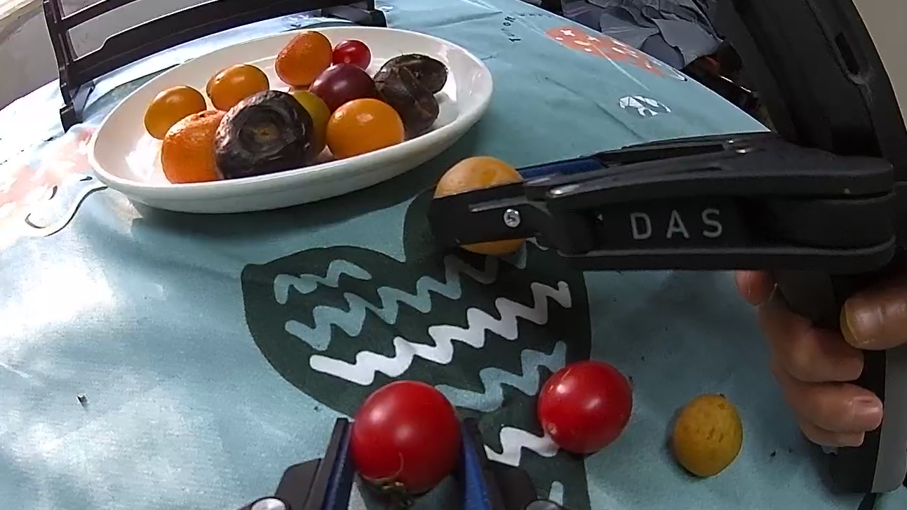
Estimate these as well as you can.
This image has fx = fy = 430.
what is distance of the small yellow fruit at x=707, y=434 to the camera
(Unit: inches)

It's roughly 4.3 inches from the lens.

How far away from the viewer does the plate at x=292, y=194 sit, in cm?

Somewhere near 16.8 centimetres.

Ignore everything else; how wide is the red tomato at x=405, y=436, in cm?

Best guess: 3.1 centimetres.

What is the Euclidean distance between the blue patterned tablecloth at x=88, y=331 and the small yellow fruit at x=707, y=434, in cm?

They're about 23.8 centimetres apart.

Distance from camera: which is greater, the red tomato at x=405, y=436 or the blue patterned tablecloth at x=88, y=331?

The blue patterned tablecloth, I'd say.

